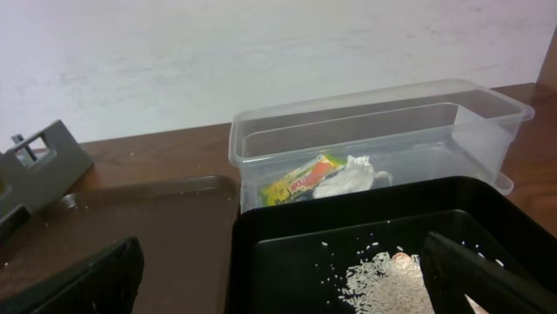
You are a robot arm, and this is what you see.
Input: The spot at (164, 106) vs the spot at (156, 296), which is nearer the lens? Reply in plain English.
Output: Closer: the spot at (156, 296)
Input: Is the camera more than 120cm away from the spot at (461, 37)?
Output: nope
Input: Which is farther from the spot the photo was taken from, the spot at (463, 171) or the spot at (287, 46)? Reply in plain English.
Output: It's the spot at (287, 46).
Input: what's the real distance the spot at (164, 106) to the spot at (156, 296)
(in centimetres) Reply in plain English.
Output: About 42.2cm, straight-line.
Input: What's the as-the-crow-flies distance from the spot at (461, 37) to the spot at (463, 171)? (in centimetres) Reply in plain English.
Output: It comes to 35.3cm.
